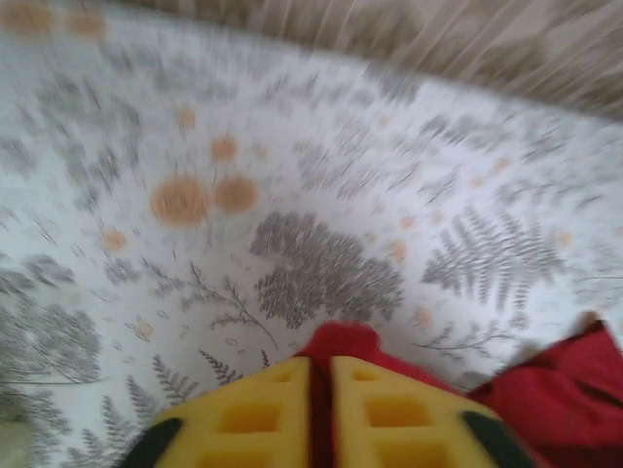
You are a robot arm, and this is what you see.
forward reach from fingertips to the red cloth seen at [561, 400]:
15.3 cm
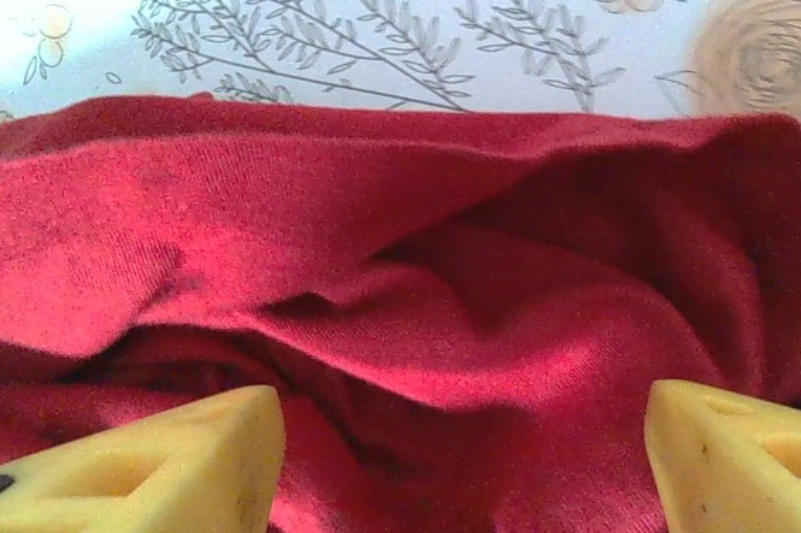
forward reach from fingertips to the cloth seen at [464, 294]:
3.0 cm
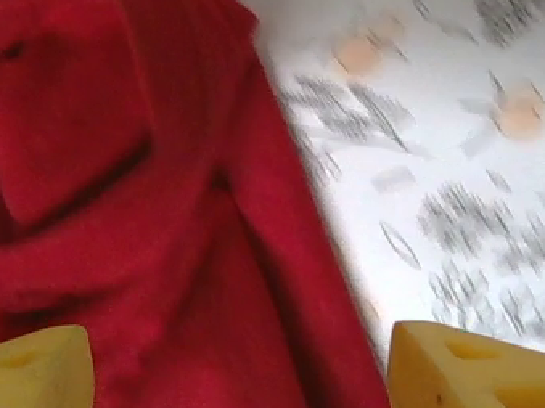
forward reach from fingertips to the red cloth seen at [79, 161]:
7.3 cm
